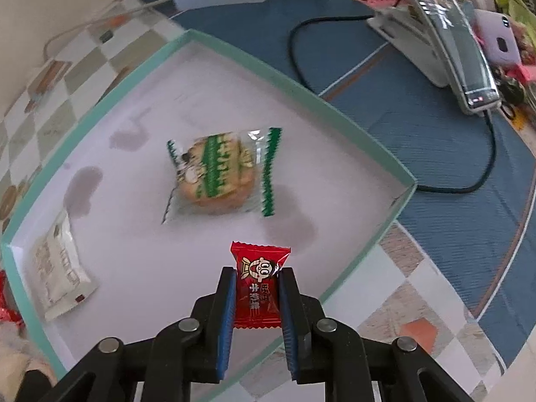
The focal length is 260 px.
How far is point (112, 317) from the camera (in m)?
0.171
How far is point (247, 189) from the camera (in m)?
0.164
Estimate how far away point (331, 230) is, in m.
0.168
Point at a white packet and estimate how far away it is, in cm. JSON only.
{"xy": [59, 281], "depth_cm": 16.3}
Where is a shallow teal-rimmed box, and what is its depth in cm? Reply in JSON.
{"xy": [334, 119], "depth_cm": 16.5}
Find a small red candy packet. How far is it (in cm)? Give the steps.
Position in the image: (257, 310)
Opposite edges: (251, 328), (261, 245)
Size in pixels = sqrt((261 - 251)^2 + (328 - 245)^2) = 84 px
Real size: about 3.9 cm
Depth = focal length * real size / size in pixels = 260 * 3.9 / 84 = 12.1 cm
